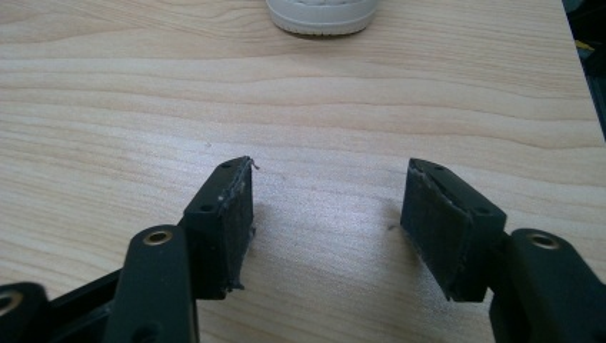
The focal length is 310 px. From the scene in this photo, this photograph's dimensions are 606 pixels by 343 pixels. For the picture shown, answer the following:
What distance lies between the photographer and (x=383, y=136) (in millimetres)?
125

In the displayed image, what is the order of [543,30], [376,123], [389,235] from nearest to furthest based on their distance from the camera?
[389,235]
[376,123]
[543,30]

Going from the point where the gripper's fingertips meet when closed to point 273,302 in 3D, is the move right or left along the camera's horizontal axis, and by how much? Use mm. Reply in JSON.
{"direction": "left", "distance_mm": 18}

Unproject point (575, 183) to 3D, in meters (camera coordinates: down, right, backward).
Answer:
(0.005, 0.102, -0.116)

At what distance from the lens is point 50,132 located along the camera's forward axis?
12.6 centimetres

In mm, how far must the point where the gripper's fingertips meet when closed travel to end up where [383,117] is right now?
42

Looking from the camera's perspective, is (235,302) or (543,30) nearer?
(235,302)

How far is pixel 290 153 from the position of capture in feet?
0.398

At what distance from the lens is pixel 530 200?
0.112 metres

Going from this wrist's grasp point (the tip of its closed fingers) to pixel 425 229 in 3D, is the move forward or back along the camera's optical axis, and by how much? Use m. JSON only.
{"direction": "back", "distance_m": 0.032}

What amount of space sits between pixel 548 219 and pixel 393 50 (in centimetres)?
9.6

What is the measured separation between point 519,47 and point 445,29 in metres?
0.036

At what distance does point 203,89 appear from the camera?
0.451 feet

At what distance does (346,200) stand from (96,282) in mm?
77

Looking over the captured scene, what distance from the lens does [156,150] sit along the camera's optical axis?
12.2cm

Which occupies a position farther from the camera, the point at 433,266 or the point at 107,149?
the point at 107,149

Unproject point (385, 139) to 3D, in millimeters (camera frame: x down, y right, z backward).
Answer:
(-13, 33, -125)

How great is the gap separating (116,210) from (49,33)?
0.114 metres

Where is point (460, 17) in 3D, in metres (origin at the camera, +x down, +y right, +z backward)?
(-0.081, 0.084, -0.163)

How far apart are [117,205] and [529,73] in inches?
7.25

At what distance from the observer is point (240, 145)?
0.404 ft

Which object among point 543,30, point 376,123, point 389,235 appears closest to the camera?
point 389,235

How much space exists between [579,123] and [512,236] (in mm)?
106

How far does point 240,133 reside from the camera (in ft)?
0.413

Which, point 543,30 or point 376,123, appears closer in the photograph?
point 376,123

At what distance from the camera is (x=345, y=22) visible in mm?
146

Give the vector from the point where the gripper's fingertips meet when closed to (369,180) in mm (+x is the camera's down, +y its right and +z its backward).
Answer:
(-3, 16, -3)
